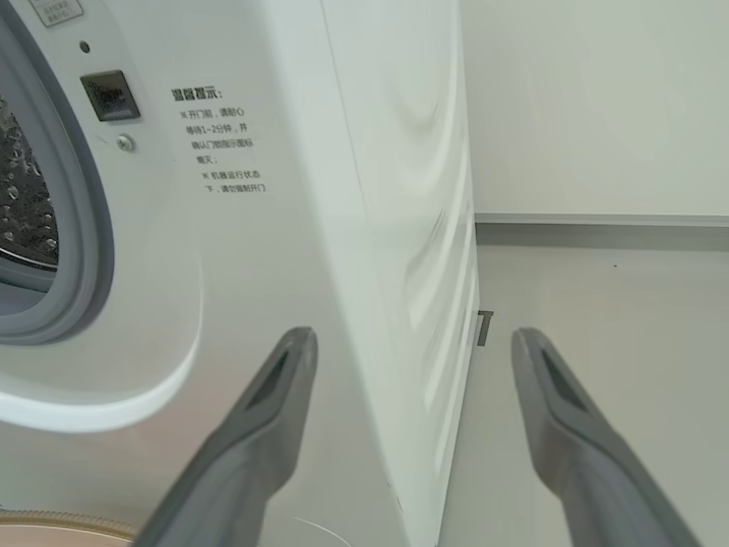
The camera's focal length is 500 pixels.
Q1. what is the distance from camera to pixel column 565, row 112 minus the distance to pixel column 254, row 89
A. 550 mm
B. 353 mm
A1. A

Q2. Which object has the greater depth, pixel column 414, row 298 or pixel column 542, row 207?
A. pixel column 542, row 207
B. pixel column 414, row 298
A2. A

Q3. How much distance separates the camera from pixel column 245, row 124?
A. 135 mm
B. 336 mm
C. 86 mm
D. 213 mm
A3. D

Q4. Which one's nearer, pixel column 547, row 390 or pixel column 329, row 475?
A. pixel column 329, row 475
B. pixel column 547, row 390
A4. B

